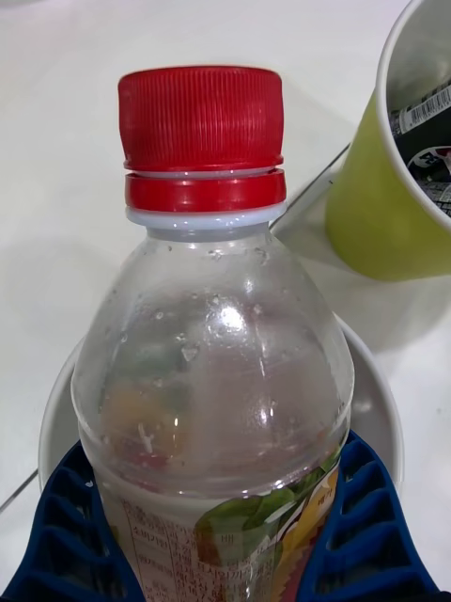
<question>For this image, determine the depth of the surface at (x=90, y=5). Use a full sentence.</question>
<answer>The range from the camera to the surface at (x=90, y=5) is 48.7 centimetres.</answer>
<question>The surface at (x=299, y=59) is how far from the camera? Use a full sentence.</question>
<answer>The camera sees the surface at (x=299, y=59) at a depth of 47.8 centimetres.</answer>
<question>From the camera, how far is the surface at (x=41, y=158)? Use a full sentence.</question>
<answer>The depth of the surface at (x=41, y=158) is 46.7 centimetres.</answer>
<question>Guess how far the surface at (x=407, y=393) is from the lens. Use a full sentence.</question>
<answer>The depth of the surface at (x=407, y=393) is 43.1 centimetres.</answer>
